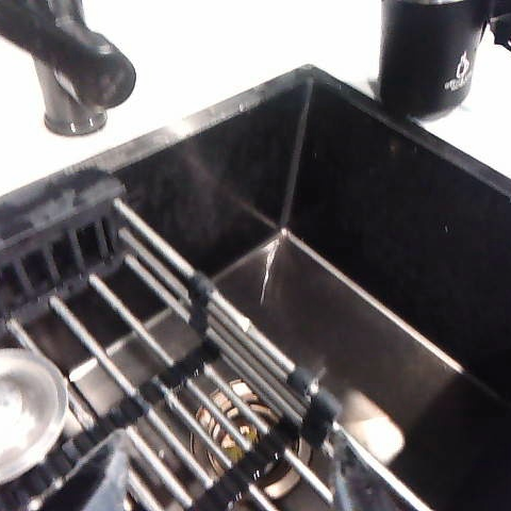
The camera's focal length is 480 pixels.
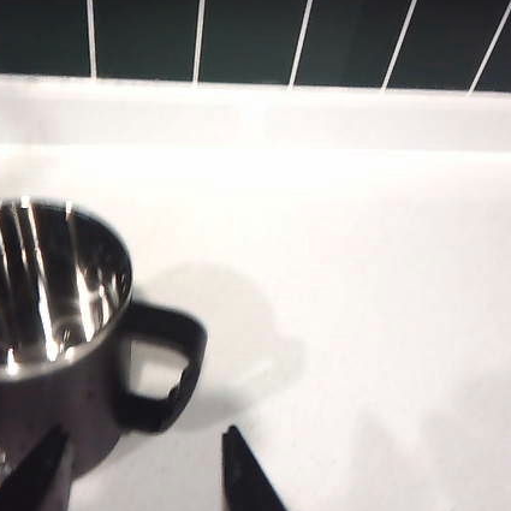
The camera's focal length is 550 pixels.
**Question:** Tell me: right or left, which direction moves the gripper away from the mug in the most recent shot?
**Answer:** right

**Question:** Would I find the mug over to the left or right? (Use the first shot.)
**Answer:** right

